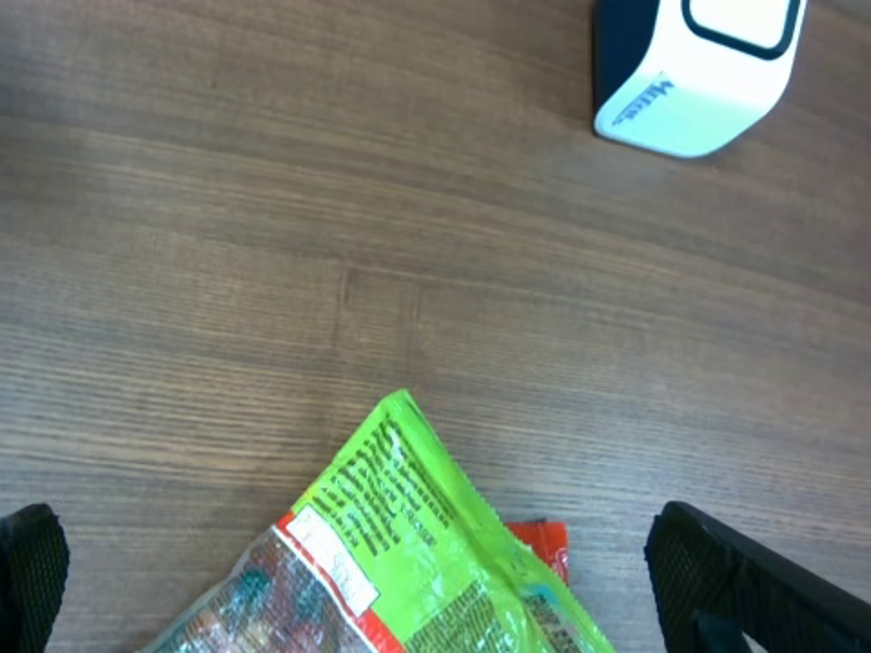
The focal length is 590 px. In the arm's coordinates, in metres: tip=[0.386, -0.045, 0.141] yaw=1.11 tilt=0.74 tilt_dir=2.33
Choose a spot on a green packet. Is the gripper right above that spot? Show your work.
Green packet: pixel (389, 570)
Spot straight below the gripper: (244, 495)
Offset right in the image ~ 0.054 m
Offset up in the image ~ -0.027 m
Image right, in the arm's axes = (cos(yaw), sin(yaw)) = (cos(1.11), sin(1.11)) = (0.445, 0.896)
Image up, in the arm's axes = (-sin(yaw), cos(yaw)) = (-0.896, 0.445)
Move = offset right * image right + offset up * image up = 0.054 * (0.445, 0.896) + (-0.027) * (-0.896, 0.445) = (0.048, 0.036) m
New position = tip + move = (0.386, -0.045) + (0.048, 0.036) = (0.434, -0.009) m
Distance to move = sqrt(0.048**2 + 0.036**2) = 0.060 m
Lined up (within 0.02 m)? 0.060 >= 0.02, so no
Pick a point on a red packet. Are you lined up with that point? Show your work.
Red packet: pixel (543, 534)
Spot straight below the gripper: (244, 495)
Offset right in the image ~ 0.136 m
Offset up in the image ~ -0.017 m
Image right, in the arm's axes = (cos(yaw), sin(yaw)) = (cos(1.11), sin(1.11)) = (0.445, 0.896)
Image up, in the arm's axes = (-sin(yaw), cos(yaw)) = (-0.896, 0.445)
Move = offset right * image right + offset up * image up = 0.136 * (0.445, 0.896) + (-0.017) * (-0.896, 0.445) = (0.076, 0.114) m
New position = tip + move = (0.386, -0.045) + (0.076, 0.114) = (0.462, 0.069) m
Distance to move = sqrt(0.076**2 + 0.114**2) = 0.137 m
Lined up (within 0.02 m)? 0.137 >= 0.02, so no
